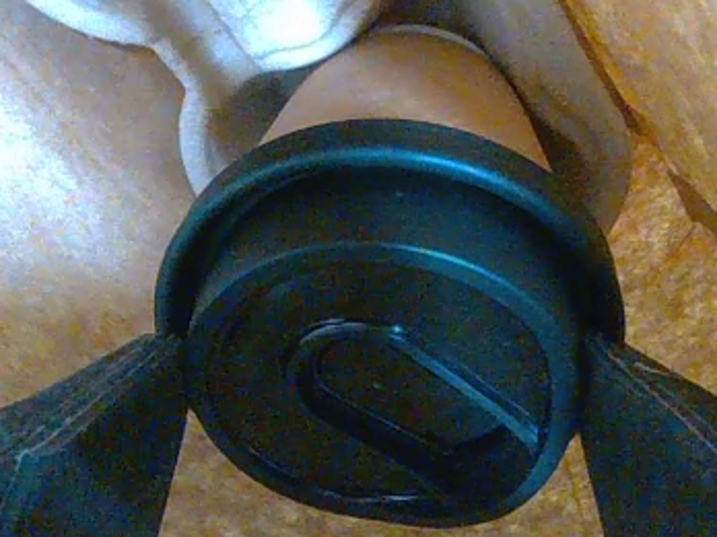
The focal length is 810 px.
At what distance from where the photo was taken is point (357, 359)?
134 mm

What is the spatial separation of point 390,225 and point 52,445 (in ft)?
0.17

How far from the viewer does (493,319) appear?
12.4 centimetres

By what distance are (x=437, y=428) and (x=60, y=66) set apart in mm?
155

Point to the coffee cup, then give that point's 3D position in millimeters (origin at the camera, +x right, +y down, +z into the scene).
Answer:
[382, 321], at (4, 8, 127)

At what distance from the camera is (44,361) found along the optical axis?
9.40 inches

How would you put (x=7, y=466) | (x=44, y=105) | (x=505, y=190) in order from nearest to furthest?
(x=7, y=466), (x=505, y=190), (x=44, y=105)

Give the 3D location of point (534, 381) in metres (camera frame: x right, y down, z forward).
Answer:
(0.028, 0.018, 0.128)

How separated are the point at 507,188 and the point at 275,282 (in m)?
0.04

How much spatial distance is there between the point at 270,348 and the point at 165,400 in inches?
0.79

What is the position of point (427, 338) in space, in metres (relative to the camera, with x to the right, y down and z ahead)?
(0.011, 0.011, 0.127)

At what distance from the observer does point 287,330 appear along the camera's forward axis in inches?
5.08

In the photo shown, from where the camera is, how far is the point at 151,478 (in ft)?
0.43

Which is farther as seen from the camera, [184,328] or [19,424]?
[184,328]

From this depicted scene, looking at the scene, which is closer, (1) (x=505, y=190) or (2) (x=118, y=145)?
(1) (x=505, y=190)

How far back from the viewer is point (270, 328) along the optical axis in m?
0.13

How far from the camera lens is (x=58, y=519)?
0.311 feet

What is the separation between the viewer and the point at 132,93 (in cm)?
24.1
